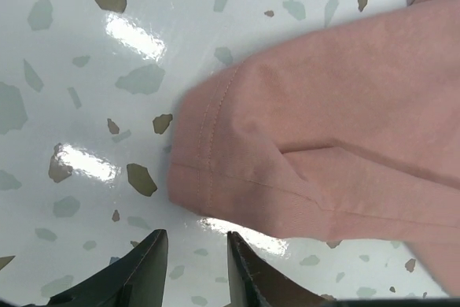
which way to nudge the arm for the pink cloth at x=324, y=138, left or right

right

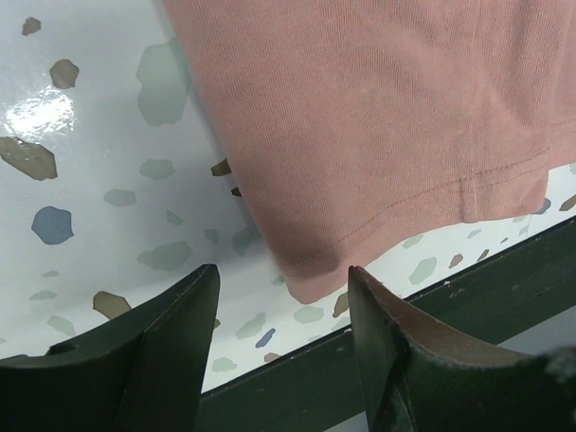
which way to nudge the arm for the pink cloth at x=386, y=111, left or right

right

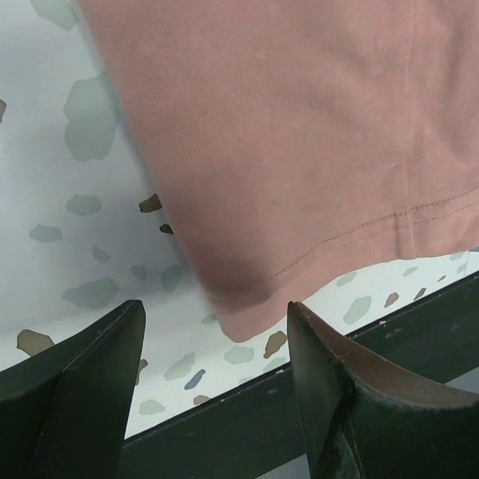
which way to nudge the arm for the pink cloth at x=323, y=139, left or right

right

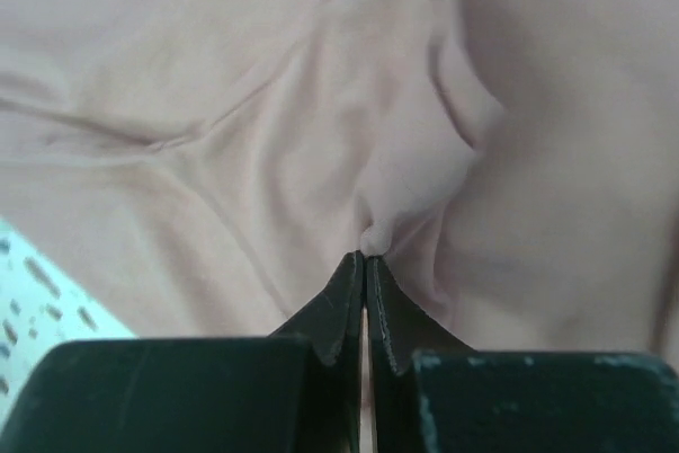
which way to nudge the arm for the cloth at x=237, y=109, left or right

left

